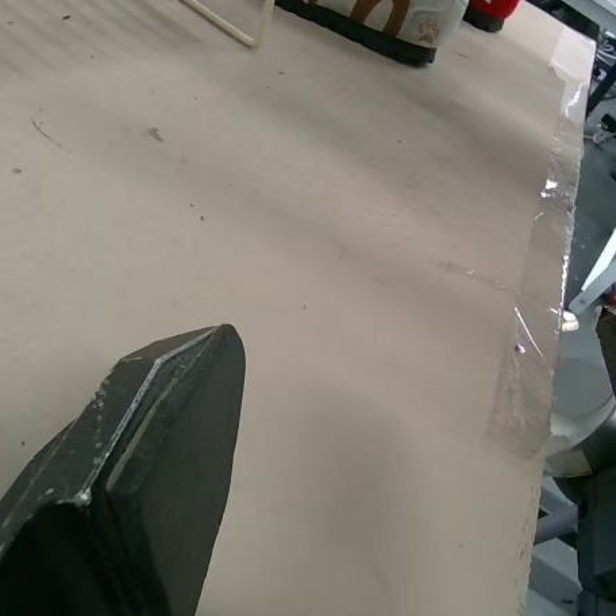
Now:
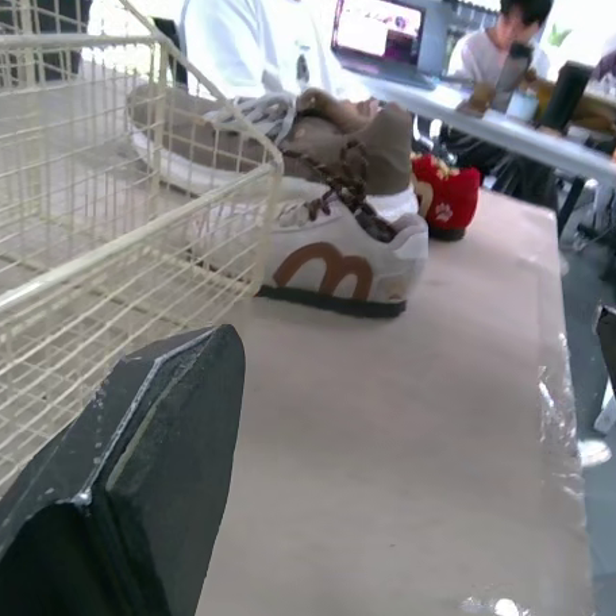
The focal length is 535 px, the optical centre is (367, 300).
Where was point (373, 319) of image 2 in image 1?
[399, 63]
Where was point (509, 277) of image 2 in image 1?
[539, 75]
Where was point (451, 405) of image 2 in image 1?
[464, 142]
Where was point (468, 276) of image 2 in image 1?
[498, 61]
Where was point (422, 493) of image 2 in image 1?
[426, 187]
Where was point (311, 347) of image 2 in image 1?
[335, 61]
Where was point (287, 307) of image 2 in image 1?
[314, 26]
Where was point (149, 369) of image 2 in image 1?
on the gripper
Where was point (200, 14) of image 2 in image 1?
out of view
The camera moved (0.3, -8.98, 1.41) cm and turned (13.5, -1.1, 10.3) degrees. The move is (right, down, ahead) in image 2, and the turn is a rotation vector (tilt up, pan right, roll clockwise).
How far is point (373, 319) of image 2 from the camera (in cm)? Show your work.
In image 1: (399, 63)
Lens distortion: small
With the camera's turn undone = (399, 63) rotated by (-13.5, 1.1, -10.3) degrees = (378, 199)
Shift in y = 199 - 319 = -120 px
Pixels from centre = 199 - 300 = -101 px
Depth = (focal length * move down - pixels from centre * move ahead) / shift = (535 * (-8.98) - (-101) * 1.41) / (-120) = (-4804.3 - (-142.41)) / (-120) = -4661.89 / (-120) = 38.8 cm
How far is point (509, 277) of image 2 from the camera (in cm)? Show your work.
In image 1: (539, 75)
Lens distortion: small
With the camera's turn undone = (539, 75) rotated by (-13.5, 1.1, -10.3) degrees = (508, 185)
Shift in y = 185 - 277 = -92 px
Pixels from centre = 185 - 300 = -115 px
Depth = (focal length * move down - pixels from centre * move ahead) / shift = (535 * (-8.98) - (-115) * 1.41) / (-92) = (-4804.3 - (-162.15)) / (-92) = -4642.15 / (-92) = 50.5 cm
